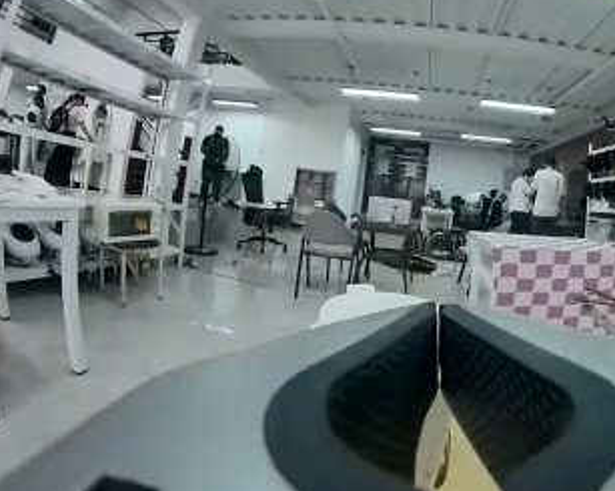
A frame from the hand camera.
Q: What's the range from the camera to the surface at column 179, row 251?
A: Roughly 323 cm.
Q: Determine the additional camera distance of the surface at column 265, row 211 over the surface at column 327, row 213.
A: 143 cm, approximately.
Q: Tell me the distance from the camera to the surface at column 423, row 169.
A: I'd estimate 438 cm.
Q: How long would a straight line from the surface at column 223, row 295 to the surface at column 423, row 169 be?
A: About 336 cm, straight-line.
Q: Does the surface at column 223, row 295 or the surface at column 543, row 307 sit farther from the camera?
A: The surface at column 223, row 295 is farther.
